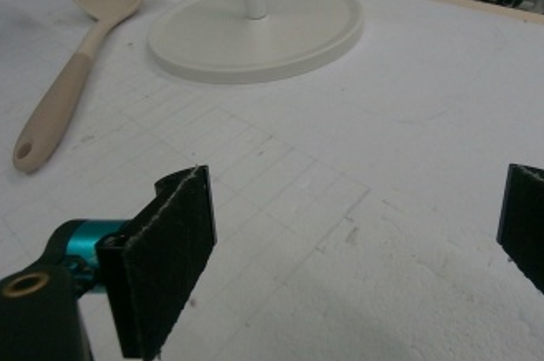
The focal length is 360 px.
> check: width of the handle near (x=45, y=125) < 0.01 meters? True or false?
False
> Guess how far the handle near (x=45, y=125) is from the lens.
Roughly 24.1 centimeters
